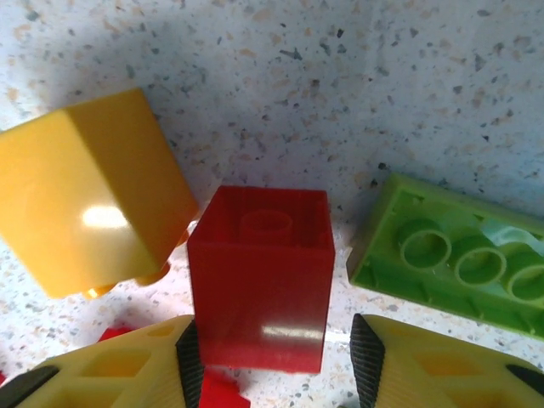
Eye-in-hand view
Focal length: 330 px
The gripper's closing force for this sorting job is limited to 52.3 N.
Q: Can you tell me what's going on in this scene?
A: A gripper with two yellow fingers is positioned around a red toy brick on a pale speckled surface. A yellow block sits to the left and a green brick to the right, with more red pieces partly hidden near the bottom.
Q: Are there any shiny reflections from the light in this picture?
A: Yes, there are bright glare spots on the glossy faces of the yellow and red blocks.
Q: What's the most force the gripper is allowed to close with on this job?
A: The closing force is limited to 52.3 N.
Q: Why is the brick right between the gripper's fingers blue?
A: It isn't blue; the brick between the fingers is red.
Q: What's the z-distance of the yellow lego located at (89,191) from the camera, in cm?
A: 6.6
